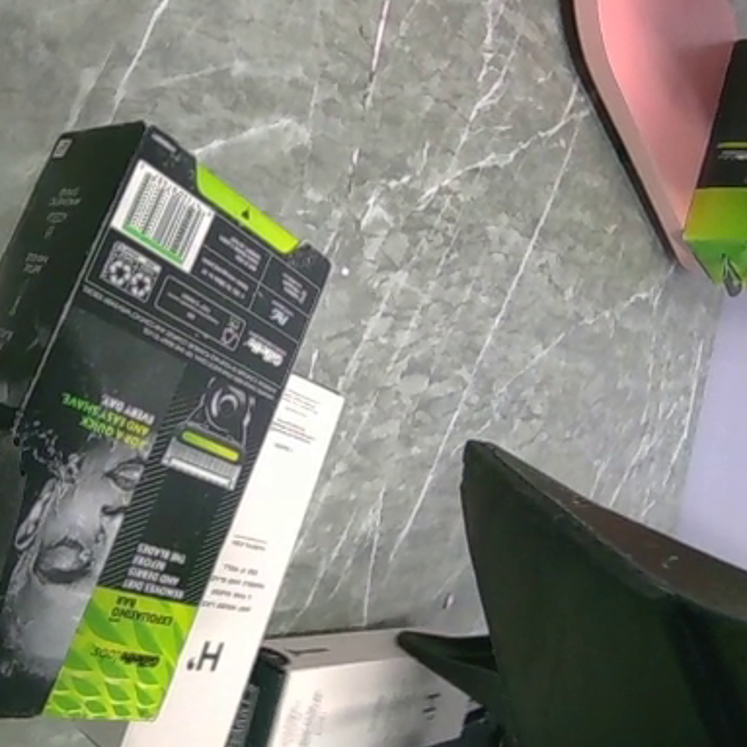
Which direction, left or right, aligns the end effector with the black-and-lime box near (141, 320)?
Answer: Left
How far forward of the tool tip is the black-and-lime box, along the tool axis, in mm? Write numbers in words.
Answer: Eighty millimetres
